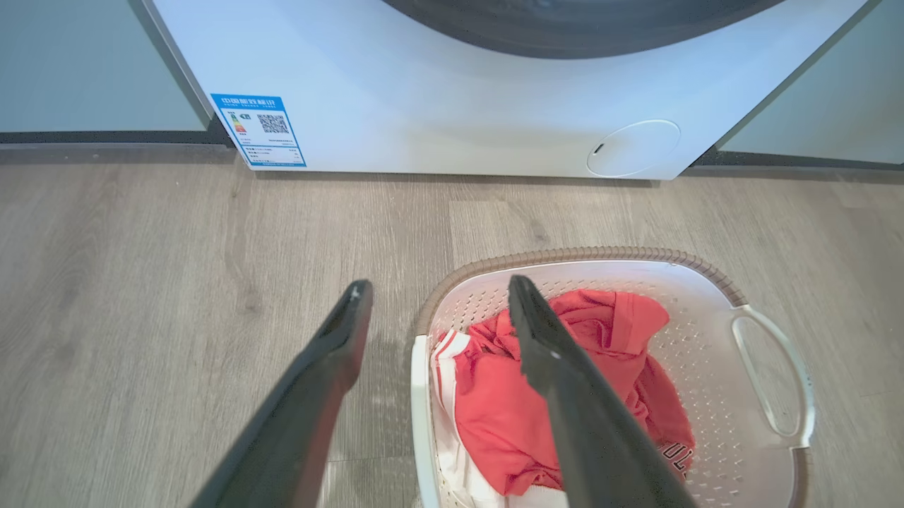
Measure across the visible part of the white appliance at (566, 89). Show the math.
Real size ≈ 58.8 cm
Edge pixels: (203, 89), (772, 89)
Size in pixels = 772 − 203 = 569 px
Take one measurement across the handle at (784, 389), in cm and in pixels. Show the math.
Real size ≈ 11.1 cm
Edge pixels: (748, 305), (809, 446)
Size in pixels = √((809 − 748)² + (446 − 305)²) = 154 px
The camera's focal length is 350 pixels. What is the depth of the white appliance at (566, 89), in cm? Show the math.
Distance from the camera = focal length × real size / size in pixels = 350 × 58.8 / 569 = 36.2 cm
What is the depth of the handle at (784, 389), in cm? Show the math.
Distance from the camera = focal length × real size / size in pixels = 350 × 11.1 / 154 = 25.2 cm
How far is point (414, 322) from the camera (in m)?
0.409
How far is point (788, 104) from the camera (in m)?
0.399
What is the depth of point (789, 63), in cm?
32.9
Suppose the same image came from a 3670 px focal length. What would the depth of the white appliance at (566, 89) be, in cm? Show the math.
Distance from the camera = focal length × real size / size in pixels = 3670 × 58.8 / 569 = 379.3 cm
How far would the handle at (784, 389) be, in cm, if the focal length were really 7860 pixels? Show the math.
Distance from the camera = focal length × real size / size in pixels = 7860 × 11.1 / 154 = 566.5 cm
